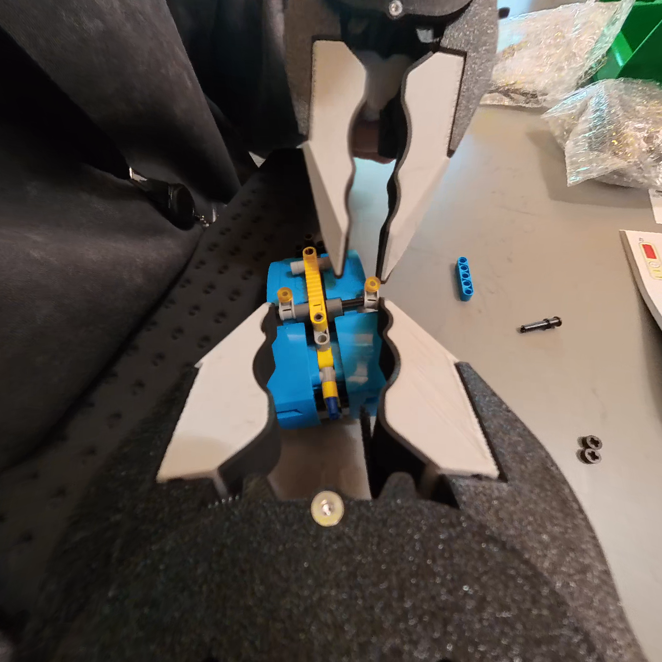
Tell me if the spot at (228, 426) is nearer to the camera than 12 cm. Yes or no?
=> yes
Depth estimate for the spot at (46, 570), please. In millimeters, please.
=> Around 132 mm.
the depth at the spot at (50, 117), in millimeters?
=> The spot at (50, 117) sits about 147 mm away.
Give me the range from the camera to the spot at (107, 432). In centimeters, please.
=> It's 16.7 cm away.
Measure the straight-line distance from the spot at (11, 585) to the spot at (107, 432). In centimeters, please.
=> I'd say 7.1 cm.
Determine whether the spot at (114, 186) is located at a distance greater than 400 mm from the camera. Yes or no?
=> no
